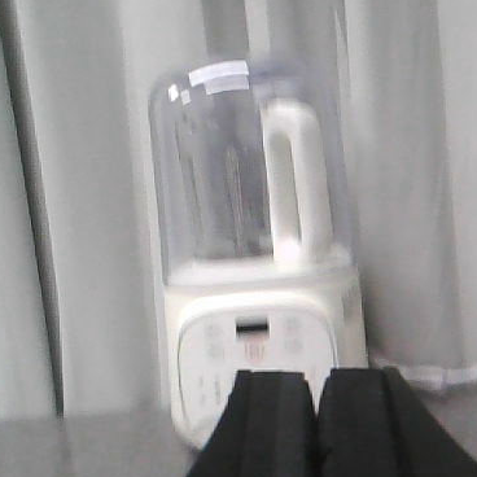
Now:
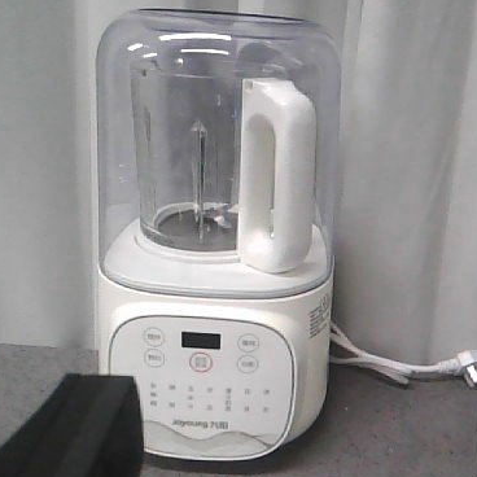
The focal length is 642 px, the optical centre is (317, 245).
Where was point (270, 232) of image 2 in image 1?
[298, 234]
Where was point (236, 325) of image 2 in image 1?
[280, 308]
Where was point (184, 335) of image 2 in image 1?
[238, 325]
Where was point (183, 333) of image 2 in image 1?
[237, 324]
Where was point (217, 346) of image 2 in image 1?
[266, 332]
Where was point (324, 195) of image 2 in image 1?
[339, 200]
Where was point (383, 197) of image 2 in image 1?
[394, 220]
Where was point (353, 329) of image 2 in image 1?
[390, 348]
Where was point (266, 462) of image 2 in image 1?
hidden
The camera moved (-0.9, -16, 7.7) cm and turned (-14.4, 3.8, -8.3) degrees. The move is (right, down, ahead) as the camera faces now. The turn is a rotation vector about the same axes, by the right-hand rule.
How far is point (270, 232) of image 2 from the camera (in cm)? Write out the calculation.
In image 1: (298, 234)
Lens distortion: small
Without the rotation = (298, 234) rotated by (14.4, -3.8, 8.3) degrees = (268, 63)
Disparity in y = 63 − 232 = -169 px
Pixels from centre = 63 − 245 = -182 px
Depth = (focal length × move down − pixels from centre × move ahead) / disparity = (642 × (-16) − (-182) × 7.7) / (-169) = (-10272 − (-1401.4)) / (-169) = -8870.6 / (-169) = 52.5 cm
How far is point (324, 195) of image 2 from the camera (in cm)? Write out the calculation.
In image 1: (339, 200)
Lens distortion: small
Without the rotation = (339, 200) rotated by (14.4, -3.8, 8.3) degrees = (315, 33)
Disparity in y = 33 − 195 = -162 px
Pixels from centre = 33 − 245 = -212 px
Depth = (focal length × move down − pixels from centre × move ahead) / disparity = (642 × (-16) − (-212) × 7.7) / (-162) = (-10272 − (-1632.4)) / (-162) = -8639.6 / (-162) = 53.3 cm
